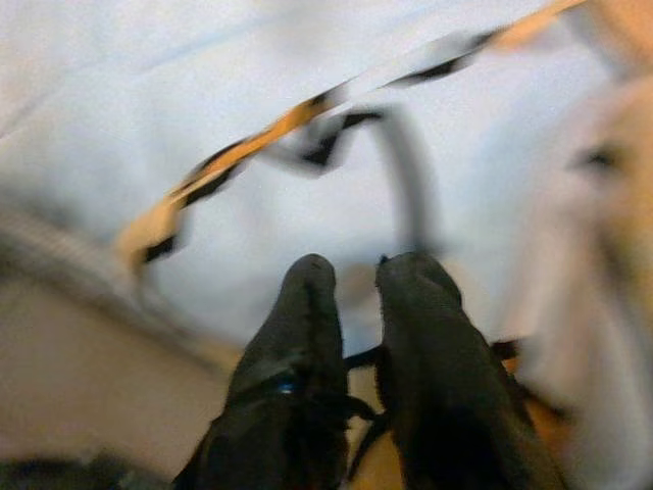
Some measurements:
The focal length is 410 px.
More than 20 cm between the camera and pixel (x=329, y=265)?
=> no
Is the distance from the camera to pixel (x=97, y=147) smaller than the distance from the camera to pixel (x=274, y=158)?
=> no
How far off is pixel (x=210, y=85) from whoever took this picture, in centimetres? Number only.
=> 17.3
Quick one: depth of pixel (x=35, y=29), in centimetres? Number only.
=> 22.1
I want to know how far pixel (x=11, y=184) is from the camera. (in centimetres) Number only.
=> 21.0
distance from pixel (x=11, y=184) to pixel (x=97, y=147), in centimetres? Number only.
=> 6.4
